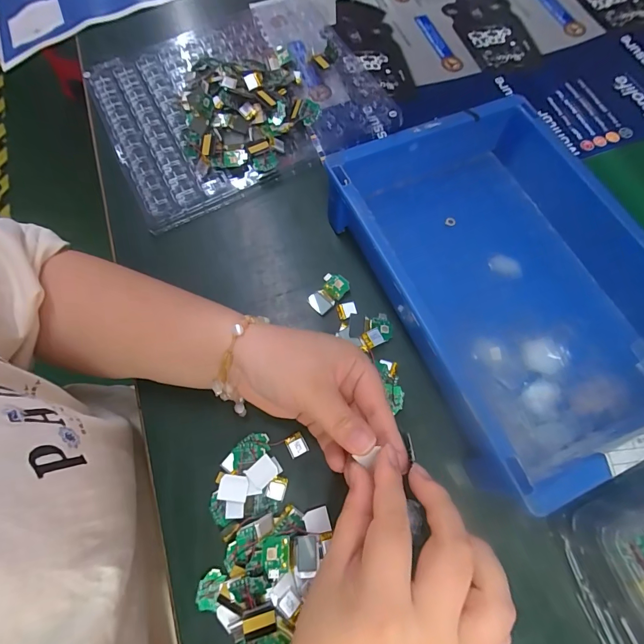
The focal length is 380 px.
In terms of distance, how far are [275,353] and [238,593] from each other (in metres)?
0.169

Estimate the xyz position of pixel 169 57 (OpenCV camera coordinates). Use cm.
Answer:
(-18.7, -32.5, 46.4)

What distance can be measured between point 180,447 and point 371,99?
1.370 ft

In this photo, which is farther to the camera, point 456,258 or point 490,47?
point 490,47

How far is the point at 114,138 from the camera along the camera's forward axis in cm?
41.9

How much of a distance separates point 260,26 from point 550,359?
1.727 feet

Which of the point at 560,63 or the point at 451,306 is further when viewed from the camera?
the point at 560,63

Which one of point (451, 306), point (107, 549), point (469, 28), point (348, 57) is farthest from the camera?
point (469, 28)

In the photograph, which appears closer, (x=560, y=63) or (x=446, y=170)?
(x=446, y=170)

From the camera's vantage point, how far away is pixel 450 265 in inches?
13.66

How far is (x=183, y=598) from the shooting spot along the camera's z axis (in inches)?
10.77

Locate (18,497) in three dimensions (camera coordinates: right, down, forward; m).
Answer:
(-0.141, 0.082, 0.175)

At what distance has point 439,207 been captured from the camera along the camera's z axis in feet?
1.213

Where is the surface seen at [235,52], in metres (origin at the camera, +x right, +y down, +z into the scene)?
(-0.108, -0.338, 0.471)

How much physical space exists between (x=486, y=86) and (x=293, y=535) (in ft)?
1.766

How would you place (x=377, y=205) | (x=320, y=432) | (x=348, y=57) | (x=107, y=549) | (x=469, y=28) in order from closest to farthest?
(x=107, y=549) < (x=320, y=432) < (x=377, y=205) < (x=348, y=57) < (x=469, y=28)

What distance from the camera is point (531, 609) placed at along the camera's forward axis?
26.5 cm

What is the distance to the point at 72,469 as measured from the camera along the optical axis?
20.8 centimetres

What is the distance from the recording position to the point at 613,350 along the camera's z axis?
12.56 inches

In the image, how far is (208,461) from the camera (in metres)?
0.299

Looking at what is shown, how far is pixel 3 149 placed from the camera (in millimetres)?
1509

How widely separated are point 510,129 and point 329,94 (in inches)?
8.02
